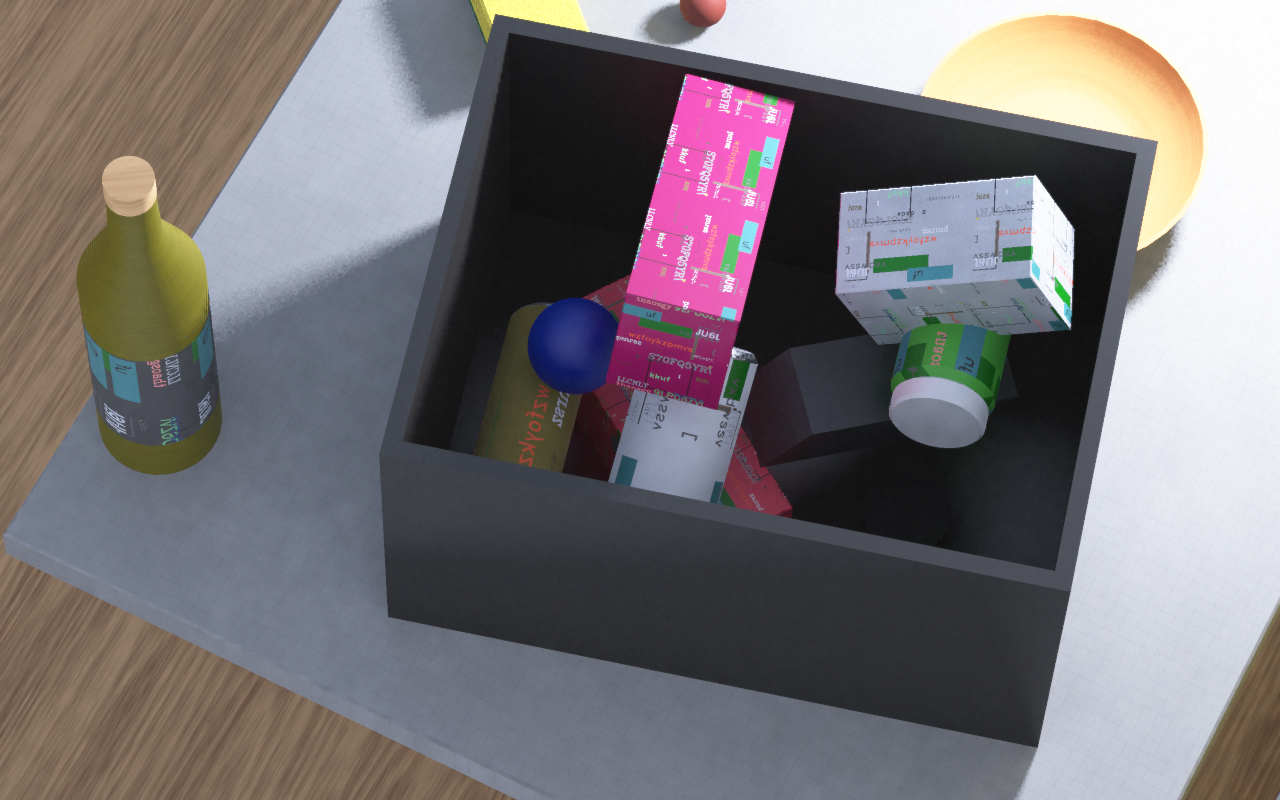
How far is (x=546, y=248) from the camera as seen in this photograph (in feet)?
11.110

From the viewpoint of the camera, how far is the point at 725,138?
3.164m

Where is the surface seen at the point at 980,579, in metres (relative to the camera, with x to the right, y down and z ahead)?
(0.193, 0.101, 3.055)

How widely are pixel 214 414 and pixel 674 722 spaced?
0.339 metres

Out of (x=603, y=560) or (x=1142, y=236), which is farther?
(x=1142, y=236)

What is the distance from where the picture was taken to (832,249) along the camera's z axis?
132.05 inches

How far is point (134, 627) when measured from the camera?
4004 millimetres

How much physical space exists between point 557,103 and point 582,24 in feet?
0.540

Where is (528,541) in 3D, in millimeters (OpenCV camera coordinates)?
(-65, 82, 3136)

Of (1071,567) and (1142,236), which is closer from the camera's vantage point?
(1071,567)

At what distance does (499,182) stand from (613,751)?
14.13 inches

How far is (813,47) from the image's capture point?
3460 mm

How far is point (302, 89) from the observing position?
3.439 m

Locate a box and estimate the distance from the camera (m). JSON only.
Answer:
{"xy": [956, 258], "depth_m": 3.110}

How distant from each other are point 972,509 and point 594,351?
0.290m

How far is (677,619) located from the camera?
318.7 centimetres

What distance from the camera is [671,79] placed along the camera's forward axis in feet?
10.542
